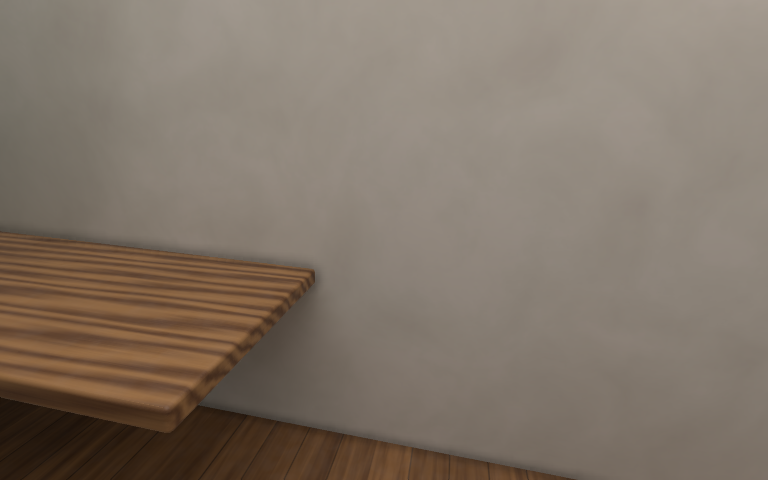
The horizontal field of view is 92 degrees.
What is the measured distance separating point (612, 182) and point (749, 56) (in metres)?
0.35

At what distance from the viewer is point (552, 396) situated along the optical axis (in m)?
1.08

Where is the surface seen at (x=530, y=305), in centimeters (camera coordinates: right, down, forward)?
(40.3, 18.0, 101.7)

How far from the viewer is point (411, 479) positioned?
3.652 ft

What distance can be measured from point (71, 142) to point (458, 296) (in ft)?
4.20

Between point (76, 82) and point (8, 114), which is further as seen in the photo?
point (8, 114)

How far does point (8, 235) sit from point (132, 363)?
1083mm

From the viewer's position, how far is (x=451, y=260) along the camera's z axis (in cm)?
102.4

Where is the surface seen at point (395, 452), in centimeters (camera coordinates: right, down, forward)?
(3.7, 69.2, 120.3)

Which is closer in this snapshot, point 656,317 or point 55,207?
point 656,317

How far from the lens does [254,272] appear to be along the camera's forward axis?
1.07m

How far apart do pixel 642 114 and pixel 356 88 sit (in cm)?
67.7

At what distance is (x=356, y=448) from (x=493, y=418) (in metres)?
0.45

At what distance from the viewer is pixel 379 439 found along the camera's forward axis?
1.24 meters

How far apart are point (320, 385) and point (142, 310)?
614 mm

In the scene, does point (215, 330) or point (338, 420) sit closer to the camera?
point (215, 330)

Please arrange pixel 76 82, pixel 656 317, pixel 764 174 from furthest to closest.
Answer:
pixel 76 82, pixel 656 317, pixel 764 174

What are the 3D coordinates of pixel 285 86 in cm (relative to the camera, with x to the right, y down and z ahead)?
(-26.1, -40.7, 98.0)

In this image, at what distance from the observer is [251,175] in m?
1.07

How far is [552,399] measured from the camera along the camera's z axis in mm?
1082

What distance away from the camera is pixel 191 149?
108.2 cm

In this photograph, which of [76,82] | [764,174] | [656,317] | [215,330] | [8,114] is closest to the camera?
[215,330]

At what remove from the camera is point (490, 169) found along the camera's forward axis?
939 millimetres
